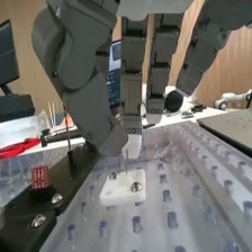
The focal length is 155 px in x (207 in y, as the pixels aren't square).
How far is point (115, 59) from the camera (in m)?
0.983
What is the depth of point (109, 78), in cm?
99.5
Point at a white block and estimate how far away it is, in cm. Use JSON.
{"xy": [120, 194], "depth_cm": 12.7}
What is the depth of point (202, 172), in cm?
14.4
